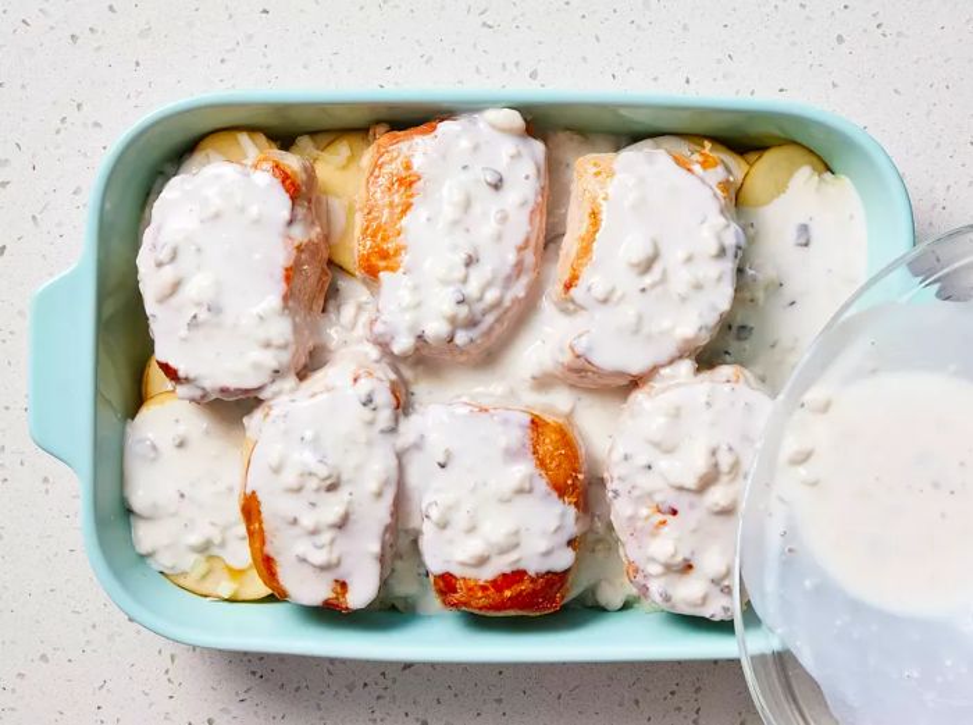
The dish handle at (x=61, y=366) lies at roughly 76.6 cm from the camera.
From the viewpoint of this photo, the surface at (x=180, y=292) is 76.2 cm away.
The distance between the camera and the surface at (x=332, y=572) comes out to 77.0 cm.
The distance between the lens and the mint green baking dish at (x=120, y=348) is 79.5 cm.
